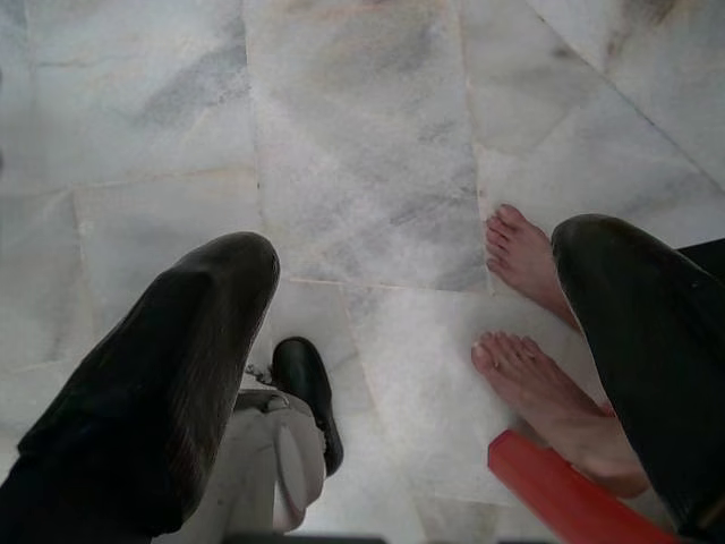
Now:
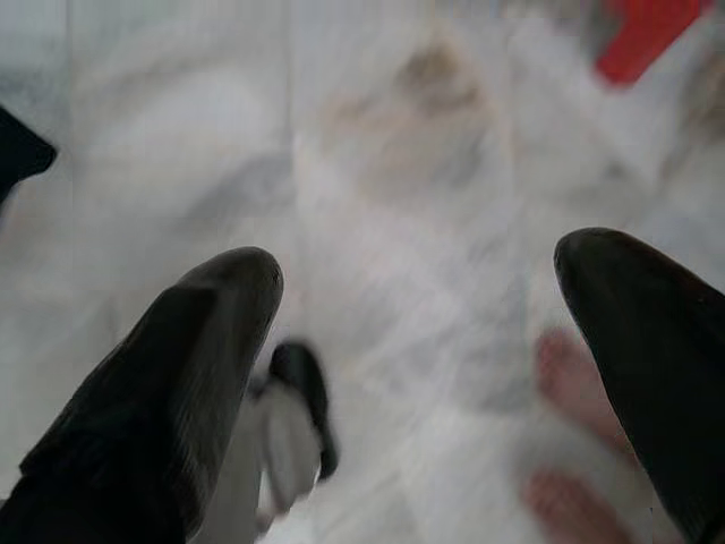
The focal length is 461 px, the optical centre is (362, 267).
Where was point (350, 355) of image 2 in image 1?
[307, 239]
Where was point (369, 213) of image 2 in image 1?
[322, 101]
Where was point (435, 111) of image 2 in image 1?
[383, 1]
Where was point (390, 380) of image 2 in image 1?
[346, 261]
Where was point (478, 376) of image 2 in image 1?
[432, 253]
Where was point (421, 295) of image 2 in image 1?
[375, 177]
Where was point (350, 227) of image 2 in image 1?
[303, 114]
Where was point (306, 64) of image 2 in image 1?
out of view
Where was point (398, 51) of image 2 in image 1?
out of view
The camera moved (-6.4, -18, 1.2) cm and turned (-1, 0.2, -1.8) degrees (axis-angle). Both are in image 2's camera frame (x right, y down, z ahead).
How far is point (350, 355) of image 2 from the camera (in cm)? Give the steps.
Same point in image 1: (307, 239)
Lens distortion: small
Corrected for the turn = (307, 239) rotated by (1, -0.2, 1.8) degrees = (306, 229)
Shift in y = 229 − 355 = -126 px
Pixels from centre = 229 − 267 = -38 px
Depth = (focal length × move down − pixels from centre × move ahead) ÷ shift = (461 × (-18) − (-38) × 1.2) ÷ (-126) = (-8298 − (-45.6)) ÷ (-126) = -8252.4 ÷ (-126) = 65.5 cm
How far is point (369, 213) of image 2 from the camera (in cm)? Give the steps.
Same point in image 1: (322, 101)
Lens distortion: small
Corrected for the turn = (322, 101) rotated by (1, -0.2, 1.8) degrees = (326, 91)
Shift in y = 91 − 213 = -122 px
Pixels from centre = 91 − 267 = -176 px
Depth = (focal length × move down − pixels from centre × move ahead) ÷ shift = (461 × (-18) − (-176) × 1.2) ÷ (-122) = (-8298 − (-211.2)) ÷ (-122) = -8086.8 ÷ (-122) = 66.3 cm
